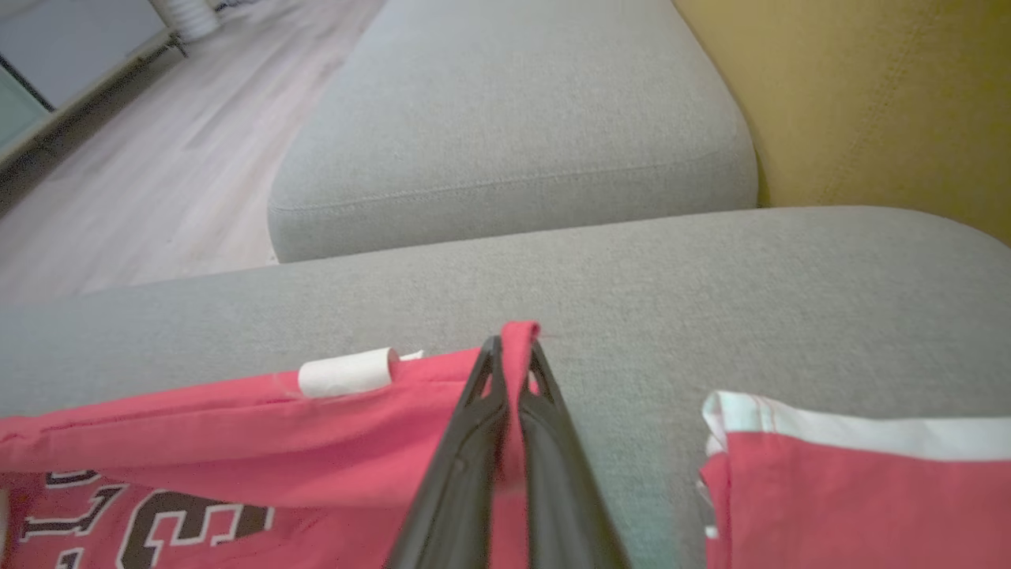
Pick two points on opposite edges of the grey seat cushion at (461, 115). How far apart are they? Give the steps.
Actual size ≈ 49.9 cm
Endpoints: (298, 135), (724, 85)
Size in the image = √((724 - 298)² + (135 - 85)²) = 429 px
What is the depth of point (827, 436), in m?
0.124
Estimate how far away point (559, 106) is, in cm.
40.0
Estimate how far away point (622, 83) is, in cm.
40.9
